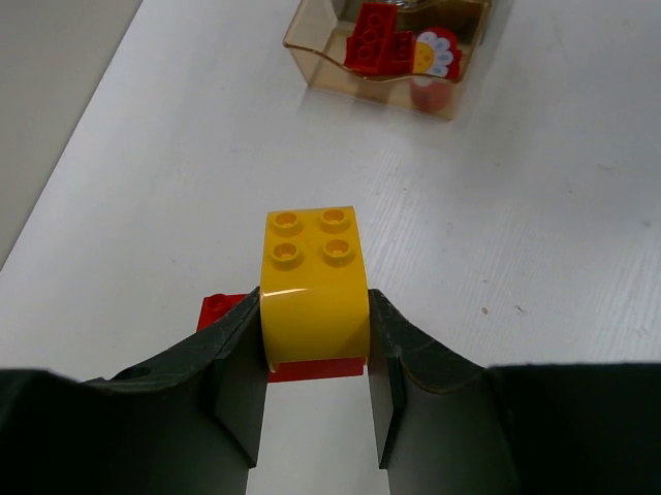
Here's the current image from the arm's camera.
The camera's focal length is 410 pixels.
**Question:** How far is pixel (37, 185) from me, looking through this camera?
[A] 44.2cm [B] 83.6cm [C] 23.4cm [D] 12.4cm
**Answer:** [A] 44.2cm

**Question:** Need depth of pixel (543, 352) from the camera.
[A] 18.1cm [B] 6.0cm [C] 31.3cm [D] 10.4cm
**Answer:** [C] 31.3cm

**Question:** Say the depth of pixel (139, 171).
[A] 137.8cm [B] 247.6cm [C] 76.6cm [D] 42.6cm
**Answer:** [D] 42.6cm

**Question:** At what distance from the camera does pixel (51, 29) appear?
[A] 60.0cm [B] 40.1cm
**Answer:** [B] 40.1cm

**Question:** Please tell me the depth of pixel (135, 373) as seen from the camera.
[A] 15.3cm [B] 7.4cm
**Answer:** [B] 7.4cm

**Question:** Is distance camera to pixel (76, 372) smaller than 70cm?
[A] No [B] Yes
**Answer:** [B] Yes

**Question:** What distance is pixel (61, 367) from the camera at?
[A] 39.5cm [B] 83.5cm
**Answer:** [A] 39.5cm

